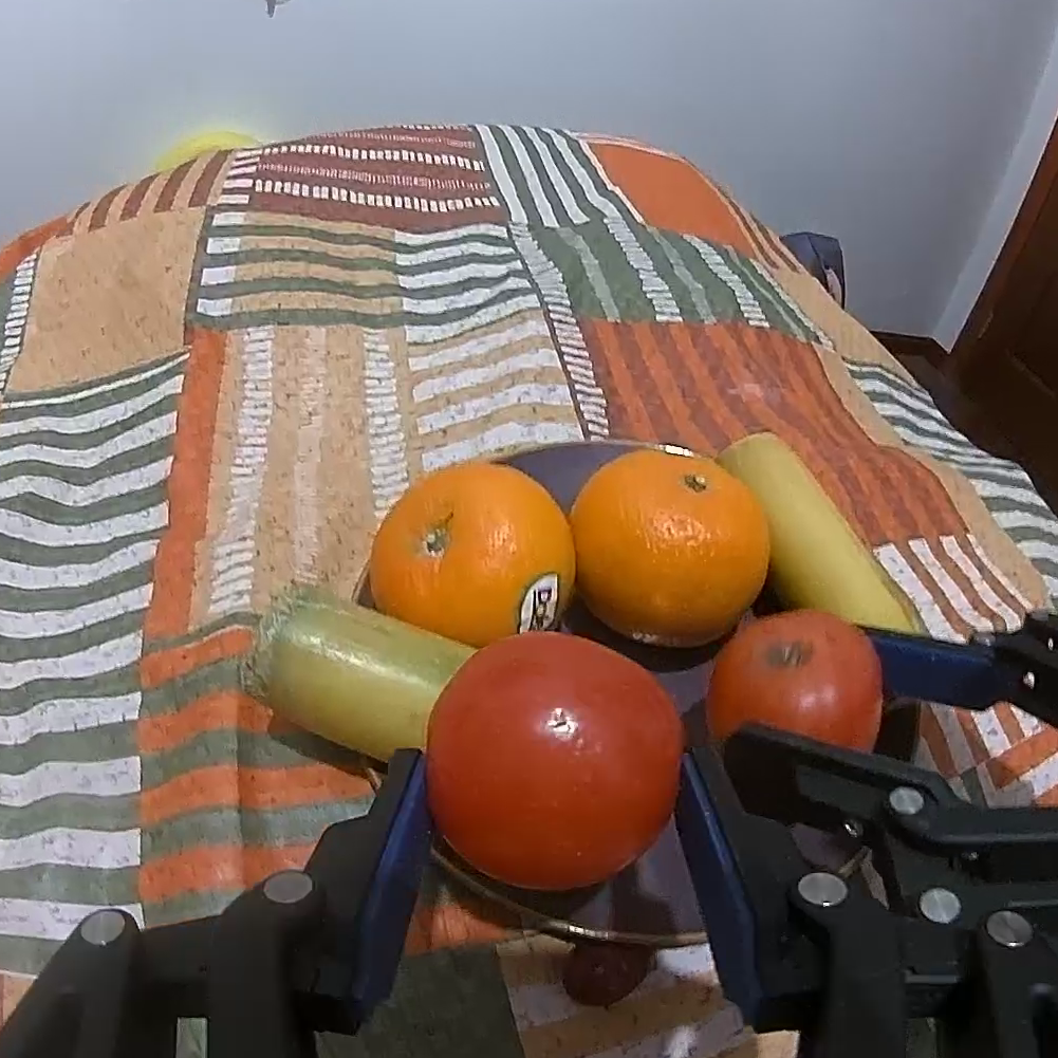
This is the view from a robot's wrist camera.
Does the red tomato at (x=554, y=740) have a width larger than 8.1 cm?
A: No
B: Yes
A
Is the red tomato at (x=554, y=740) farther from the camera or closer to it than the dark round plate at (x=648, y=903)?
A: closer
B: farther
A
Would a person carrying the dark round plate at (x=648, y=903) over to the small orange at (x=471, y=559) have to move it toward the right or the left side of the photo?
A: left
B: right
A
